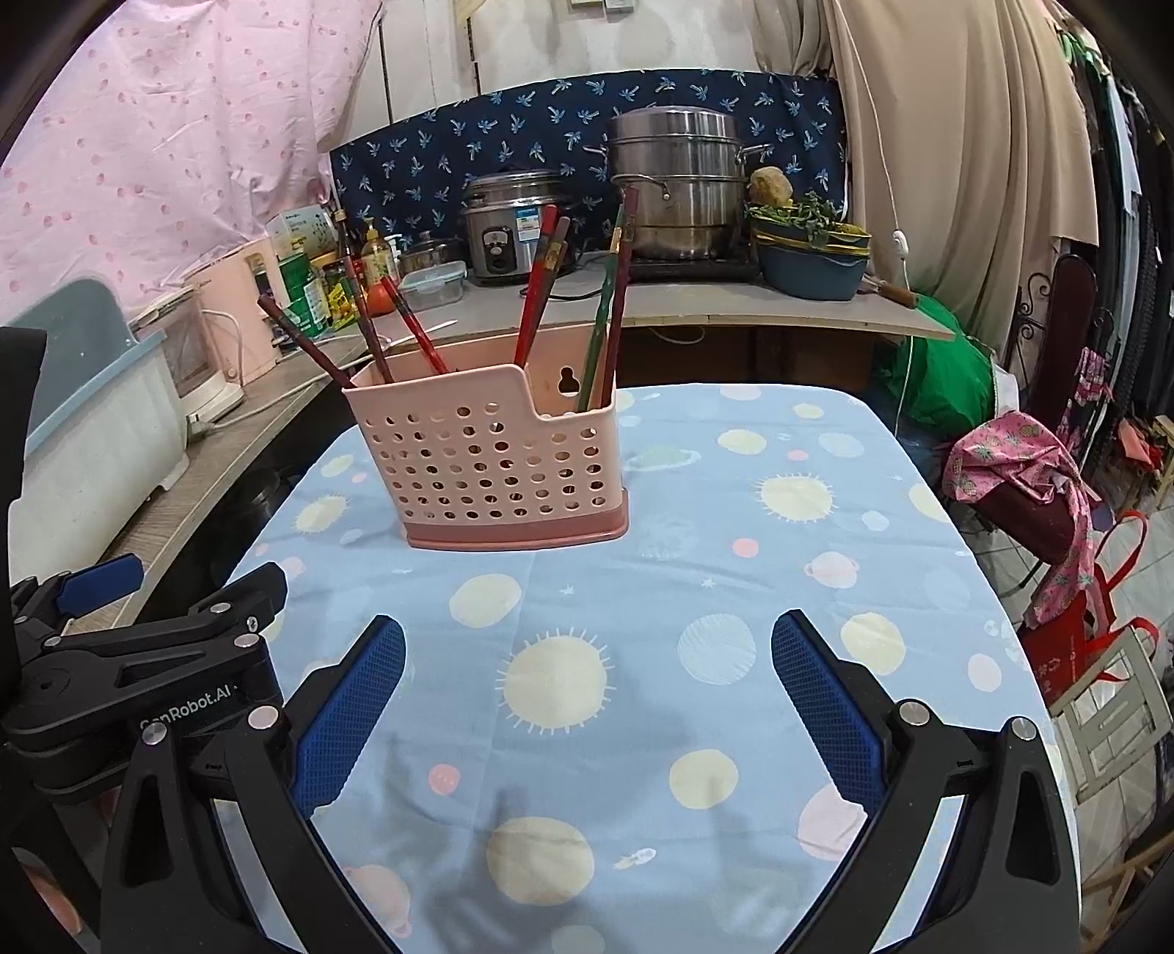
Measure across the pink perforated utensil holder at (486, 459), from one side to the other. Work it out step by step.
Real span ≈ 16.0 cm
Edges: (469, 340), (503, 549)
Span in pixels = sqrt((503 - 469)^2 + (549 - 340)^2) = 212 px
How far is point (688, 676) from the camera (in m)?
0.243
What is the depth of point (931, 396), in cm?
75.1
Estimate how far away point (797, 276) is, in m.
0.695
